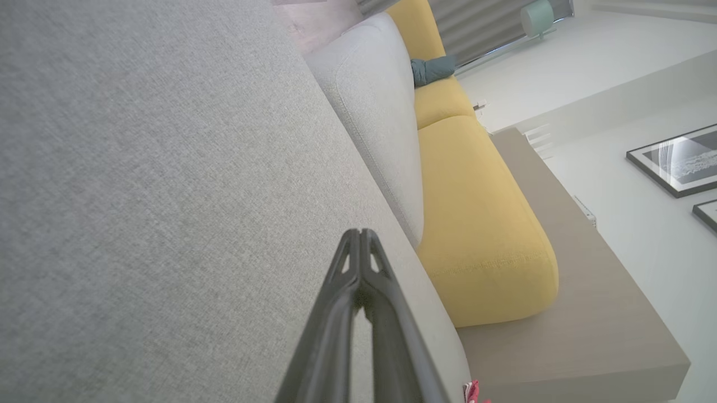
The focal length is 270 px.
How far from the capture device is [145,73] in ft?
0.50

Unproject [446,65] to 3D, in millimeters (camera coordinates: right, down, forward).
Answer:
(716, -1213, 2206)

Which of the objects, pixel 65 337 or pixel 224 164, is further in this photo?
pixel 224 164

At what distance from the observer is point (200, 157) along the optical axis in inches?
6.60

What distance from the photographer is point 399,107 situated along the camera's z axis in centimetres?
96.9

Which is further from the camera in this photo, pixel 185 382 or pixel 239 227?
pixel 239 227

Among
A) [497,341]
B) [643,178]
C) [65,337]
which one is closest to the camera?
[65,337]

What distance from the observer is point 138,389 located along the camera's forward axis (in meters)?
0.11

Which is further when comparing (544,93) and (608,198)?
(544,93)

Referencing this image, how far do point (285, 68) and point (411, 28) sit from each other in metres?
2.61

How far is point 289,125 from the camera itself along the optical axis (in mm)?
267

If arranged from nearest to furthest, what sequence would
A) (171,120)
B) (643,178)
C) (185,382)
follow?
1. (185,382)
2. (171,120)
3. (643,178)

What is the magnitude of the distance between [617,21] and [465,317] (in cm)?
314.5

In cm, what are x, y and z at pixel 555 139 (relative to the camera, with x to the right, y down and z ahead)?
(132.7, -49.9, 180.5)

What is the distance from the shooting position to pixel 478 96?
7.922 feet

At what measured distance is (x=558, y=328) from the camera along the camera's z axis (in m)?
0.81

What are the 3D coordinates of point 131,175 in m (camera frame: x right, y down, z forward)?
(-0.111, -0.019, 0.131)

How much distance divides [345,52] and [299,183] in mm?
655

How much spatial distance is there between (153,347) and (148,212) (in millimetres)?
64

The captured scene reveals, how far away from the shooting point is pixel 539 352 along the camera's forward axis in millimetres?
789

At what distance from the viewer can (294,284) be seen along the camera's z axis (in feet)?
0.68

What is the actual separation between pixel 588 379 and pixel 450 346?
1.637ft

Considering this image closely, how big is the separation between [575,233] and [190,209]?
4.145ft
